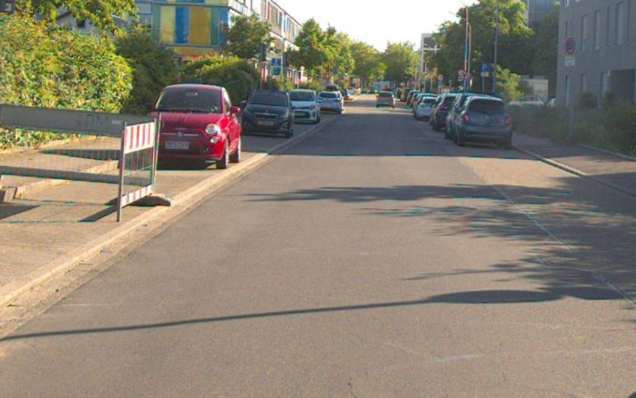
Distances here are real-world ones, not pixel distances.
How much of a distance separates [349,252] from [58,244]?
272 cm

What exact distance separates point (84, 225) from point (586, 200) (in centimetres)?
881

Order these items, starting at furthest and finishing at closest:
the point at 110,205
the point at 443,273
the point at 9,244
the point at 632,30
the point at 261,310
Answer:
1. the point at 632,30
2. the point at 110,205
3. the point at 9,244
4. the point at 443,273
5. the point at 261,310

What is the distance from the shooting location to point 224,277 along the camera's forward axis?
11.0m

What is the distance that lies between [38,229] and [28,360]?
608 centimetres

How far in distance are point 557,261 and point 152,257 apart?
12.2ft

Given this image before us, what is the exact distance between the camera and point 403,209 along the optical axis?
56.3 ft

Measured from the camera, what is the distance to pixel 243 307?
9246 mm

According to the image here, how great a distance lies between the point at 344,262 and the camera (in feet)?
38.6

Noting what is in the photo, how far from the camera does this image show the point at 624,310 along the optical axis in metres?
9.60

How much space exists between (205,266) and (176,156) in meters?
12.5

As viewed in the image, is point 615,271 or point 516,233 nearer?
point 615,271

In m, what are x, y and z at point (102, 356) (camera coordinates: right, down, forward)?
(-1.24, 0.86, 7.67)

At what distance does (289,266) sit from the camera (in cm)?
1138

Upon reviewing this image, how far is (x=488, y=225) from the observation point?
50.1 ft

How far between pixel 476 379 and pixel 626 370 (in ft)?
3.14

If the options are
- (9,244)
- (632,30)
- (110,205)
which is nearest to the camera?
(9,244)

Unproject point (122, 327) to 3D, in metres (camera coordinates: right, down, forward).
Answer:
(-1.26, 0.79, 8.61)

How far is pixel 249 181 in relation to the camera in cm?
2130

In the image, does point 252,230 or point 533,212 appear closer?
point 252,230

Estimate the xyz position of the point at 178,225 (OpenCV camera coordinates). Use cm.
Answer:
(-155, 28, 1470)

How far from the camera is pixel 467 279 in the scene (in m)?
10.7
